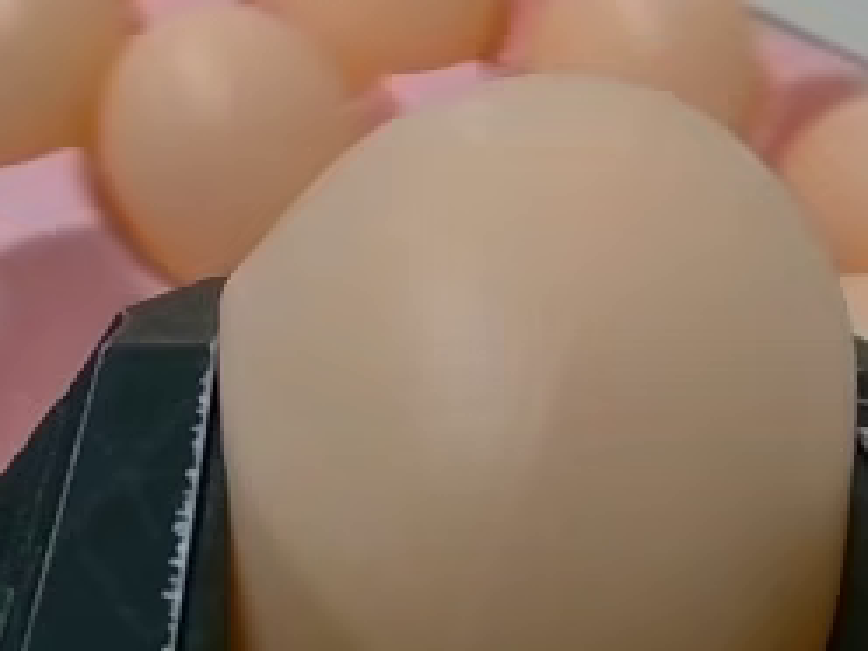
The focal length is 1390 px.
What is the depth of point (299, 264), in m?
0.08
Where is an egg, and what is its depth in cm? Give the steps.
Location: (544, 390)
Edges: (225, 475), (848, 475)
Span in the image = 848 − 225 = 623 px
Physical span ≈ 3.2 cm
Depth = focal length × physical span / span in the image = 1390 × 3.2 / 623 = 7.1 cm
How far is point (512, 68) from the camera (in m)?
0.23
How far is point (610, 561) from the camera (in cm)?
6.6
